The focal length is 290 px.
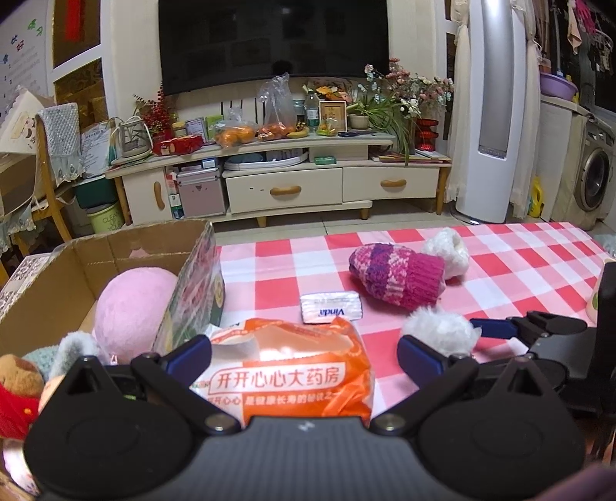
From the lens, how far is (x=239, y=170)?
3.827 feet

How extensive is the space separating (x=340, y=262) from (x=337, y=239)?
6.0cm

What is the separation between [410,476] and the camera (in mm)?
41

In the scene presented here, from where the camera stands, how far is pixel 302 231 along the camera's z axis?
128.5cm

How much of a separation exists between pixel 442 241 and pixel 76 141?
1.600 metres

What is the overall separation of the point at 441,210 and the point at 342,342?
1436 millimetres

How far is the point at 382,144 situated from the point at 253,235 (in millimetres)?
713

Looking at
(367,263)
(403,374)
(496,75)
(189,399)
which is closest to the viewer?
(189,399)

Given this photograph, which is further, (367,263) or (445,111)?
(445,111)

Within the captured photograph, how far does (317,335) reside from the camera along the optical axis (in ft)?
0.605

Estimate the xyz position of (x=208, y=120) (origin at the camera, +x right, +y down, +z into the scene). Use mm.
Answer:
(-466, -722, 1193)

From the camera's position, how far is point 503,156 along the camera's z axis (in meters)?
1.095

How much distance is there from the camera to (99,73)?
0.990 meters

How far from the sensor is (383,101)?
119.9cm

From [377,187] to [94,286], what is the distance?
48.20 inches

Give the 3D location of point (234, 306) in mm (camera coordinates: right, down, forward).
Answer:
(-78, 38, 307)

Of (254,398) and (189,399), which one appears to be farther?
(254,398)

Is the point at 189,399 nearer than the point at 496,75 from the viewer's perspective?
Yes

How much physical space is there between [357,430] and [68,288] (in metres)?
0.356

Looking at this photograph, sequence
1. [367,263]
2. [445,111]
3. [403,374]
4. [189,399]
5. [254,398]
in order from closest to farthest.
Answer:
[189,399] < [254,398] < [403,374] < [367,263] < [445,111]

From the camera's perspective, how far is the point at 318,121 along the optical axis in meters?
1.229

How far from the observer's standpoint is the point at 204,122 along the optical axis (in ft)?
3.809

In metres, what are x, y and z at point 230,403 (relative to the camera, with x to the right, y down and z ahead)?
(-0.043, 0.075, 0.148)
